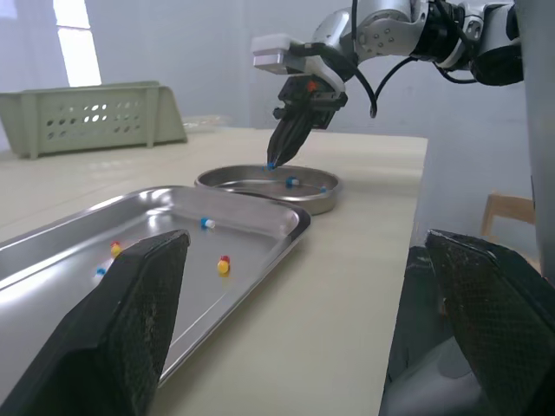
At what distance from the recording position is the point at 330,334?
0.672 feet

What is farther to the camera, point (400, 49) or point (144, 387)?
point (400, 49)

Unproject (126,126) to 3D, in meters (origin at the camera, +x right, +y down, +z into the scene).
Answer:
(-0.308, -0.159, 0.654)

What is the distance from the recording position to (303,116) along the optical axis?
39.8cm

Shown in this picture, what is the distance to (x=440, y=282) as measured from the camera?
0.093m

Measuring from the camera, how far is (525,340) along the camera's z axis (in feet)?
0.206

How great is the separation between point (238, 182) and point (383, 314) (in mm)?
296

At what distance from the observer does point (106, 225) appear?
337mm

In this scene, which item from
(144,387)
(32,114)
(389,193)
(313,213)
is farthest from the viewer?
(32,114)

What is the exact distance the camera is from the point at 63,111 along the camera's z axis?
602 mm

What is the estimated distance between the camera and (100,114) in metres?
0.628

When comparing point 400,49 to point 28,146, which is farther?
point 28,146

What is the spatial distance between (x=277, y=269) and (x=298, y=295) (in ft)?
0.118

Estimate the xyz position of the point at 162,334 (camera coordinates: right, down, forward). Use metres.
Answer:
(-0.028, 0.030, 0.078)

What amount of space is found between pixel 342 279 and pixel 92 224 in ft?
0.801

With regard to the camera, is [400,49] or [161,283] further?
[400,49]

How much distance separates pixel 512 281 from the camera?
0.219 feet

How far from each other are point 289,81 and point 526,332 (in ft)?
1.238

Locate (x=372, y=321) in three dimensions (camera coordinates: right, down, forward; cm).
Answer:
(5.6, 7.2, 21.5)

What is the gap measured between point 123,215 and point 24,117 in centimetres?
39.5

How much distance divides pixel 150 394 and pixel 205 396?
0.354ft

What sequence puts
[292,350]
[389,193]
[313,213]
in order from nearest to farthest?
[292,350] < [313,213] < [389,193]

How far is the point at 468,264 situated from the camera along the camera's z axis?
8.0 cm
